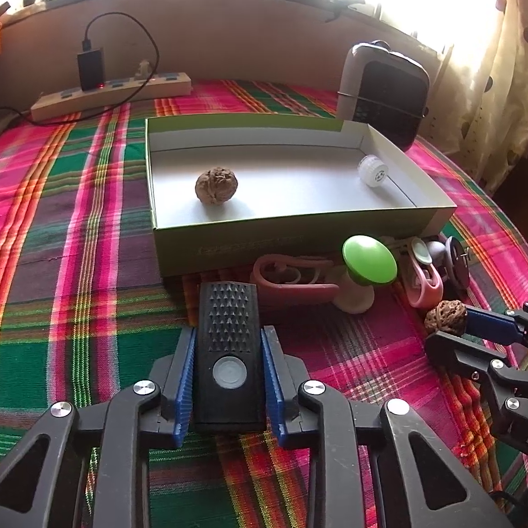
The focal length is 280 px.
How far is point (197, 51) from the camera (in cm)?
40.9
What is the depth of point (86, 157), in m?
0.231
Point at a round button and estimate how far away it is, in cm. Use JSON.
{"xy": [229, 371], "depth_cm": 10.1}
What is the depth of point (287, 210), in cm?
19.4
